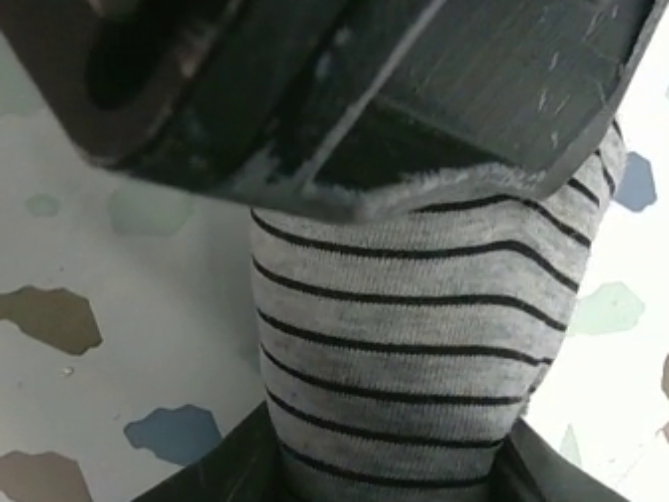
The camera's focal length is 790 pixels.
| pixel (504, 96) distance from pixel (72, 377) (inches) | 3.9 |
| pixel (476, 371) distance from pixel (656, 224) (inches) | 3.2 |
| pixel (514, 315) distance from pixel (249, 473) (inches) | 1.6 |
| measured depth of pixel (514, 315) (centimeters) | 10.4 |
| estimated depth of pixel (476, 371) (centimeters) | 10.2 |
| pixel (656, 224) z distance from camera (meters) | 0.163 |
